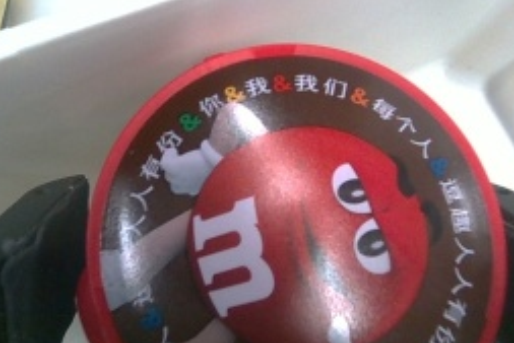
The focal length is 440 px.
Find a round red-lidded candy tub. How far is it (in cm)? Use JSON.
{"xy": [291, 291], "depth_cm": 6.3}
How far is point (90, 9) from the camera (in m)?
0.067
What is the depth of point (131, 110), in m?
0.096
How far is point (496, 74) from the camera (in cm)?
14.7
